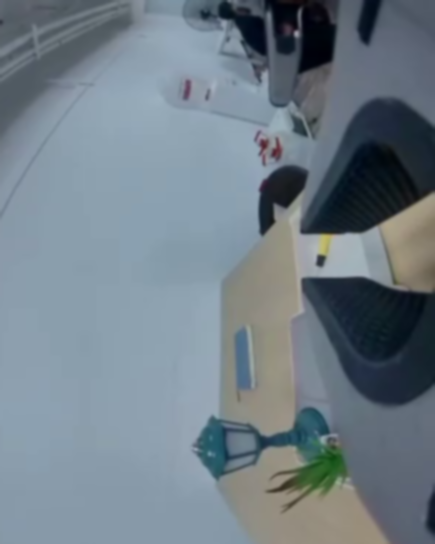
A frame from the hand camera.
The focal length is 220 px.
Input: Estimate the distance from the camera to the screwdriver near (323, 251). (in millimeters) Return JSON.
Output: {"value_mm": 430}
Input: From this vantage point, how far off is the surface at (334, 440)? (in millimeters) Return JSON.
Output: {"value_mm": 209}
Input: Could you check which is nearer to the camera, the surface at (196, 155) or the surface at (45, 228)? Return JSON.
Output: {"value": "surface at (45, 228)"}
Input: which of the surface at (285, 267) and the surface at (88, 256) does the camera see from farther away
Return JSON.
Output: {"value": "surface at (88, 256)"}
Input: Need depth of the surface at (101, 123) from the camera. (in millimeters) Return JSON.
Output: {"value_mm": 1435}
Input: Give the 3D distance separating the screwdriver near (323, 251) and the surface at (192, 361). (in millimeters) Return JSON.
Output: {"value_mm": 800}
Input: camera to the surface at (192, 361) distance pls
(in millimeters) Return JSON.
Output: {"value_mm": 998}
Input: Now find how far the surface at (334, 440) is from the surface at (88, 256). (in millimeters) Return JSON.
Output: {"value_mm": 1193}
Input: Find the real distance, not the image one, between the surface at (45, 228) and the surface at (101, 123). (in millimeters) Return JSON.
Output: {"value_mm": 1075}
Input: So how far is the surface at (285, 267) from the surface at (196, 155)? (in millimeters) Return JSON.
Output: {"value_mm": 1305}
